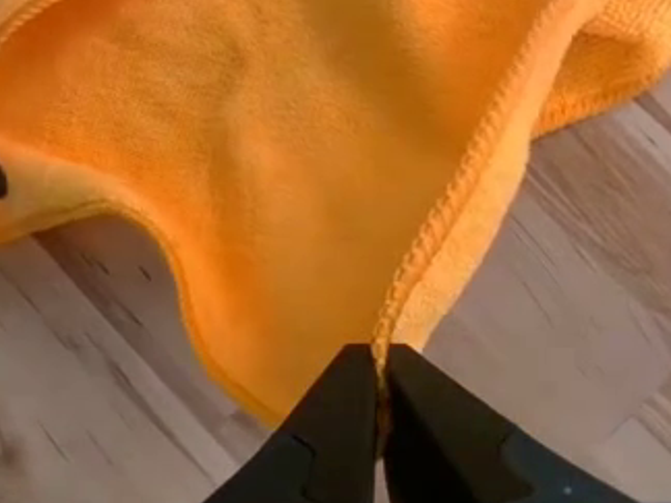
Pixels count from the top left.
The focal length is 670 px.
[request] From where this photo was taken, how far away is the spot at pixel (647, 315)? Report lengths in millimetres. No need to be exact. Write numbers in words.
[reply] two hundred thirteen millimetres
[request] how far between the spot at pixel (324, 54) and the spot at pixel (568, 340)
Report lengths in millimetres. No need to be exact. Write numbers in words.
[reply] one hundred twenty-one millimetres
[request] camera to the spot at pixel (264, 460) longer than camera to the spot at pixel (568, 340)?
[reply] no
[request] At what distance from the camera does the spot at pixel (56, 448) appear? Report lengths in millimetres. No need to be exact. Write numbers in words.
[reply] two hundred thirty-seven millimetres
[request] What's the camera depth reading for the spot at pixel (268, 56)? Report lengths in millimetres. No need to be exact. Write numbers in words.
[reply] two hundred twenty-two millimetres
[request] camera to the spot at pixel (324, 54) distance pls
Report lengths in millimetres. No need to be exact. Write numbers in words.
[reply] two hundred twenty millimetres
